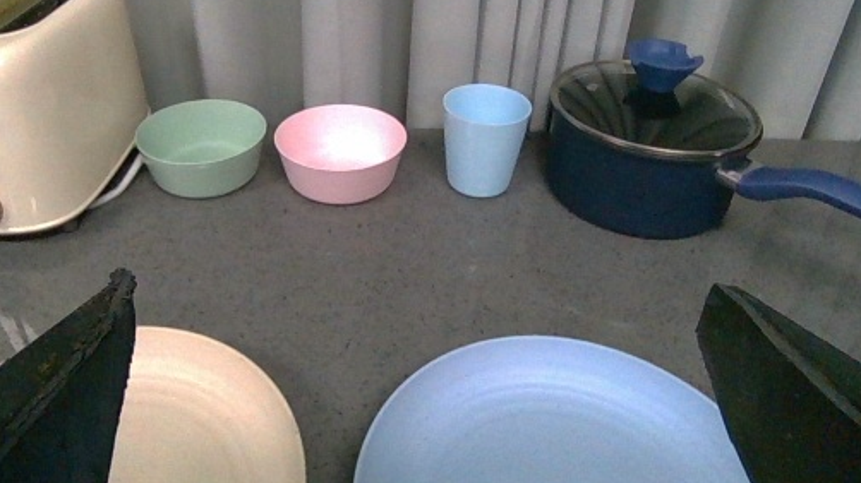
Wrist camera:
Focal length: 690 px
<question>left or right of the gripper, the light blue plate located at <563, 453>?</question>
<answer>right</answer>
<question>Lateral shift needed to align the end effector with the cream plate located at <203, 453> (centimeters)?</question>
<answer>9.3 centimeters to the left</answer>
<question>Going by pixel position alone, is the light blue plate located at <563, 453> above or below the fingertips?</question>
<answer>below</answer>
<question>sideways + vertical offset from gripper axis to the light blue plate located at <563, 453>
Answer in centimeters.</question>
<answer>10.8 centimeters to the right, 26.9 centimeters down</answer>
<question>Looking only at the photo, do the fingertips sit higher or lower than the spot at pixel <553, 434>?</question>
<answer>higher</answer>
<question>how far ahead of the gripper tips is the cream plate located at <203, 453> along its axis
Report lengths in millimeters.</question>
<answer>~165 millimeters</answer>
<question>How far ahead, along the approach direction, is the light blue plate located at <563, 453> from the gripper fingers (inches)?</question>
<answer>~6.7 inches</answer>
